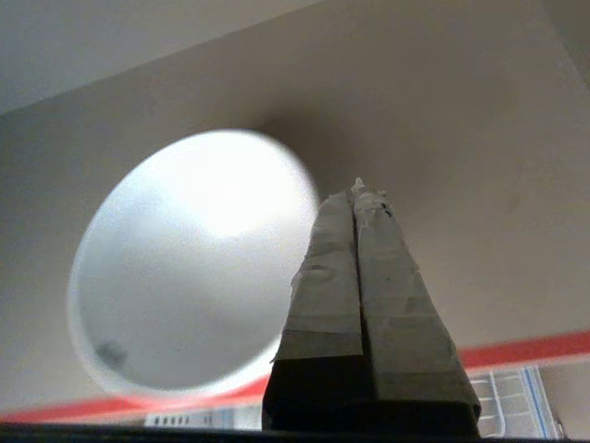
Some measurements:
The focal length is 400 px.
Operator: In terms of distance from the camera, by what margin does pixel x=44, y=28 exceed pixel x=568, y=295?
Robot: 6.2 inches
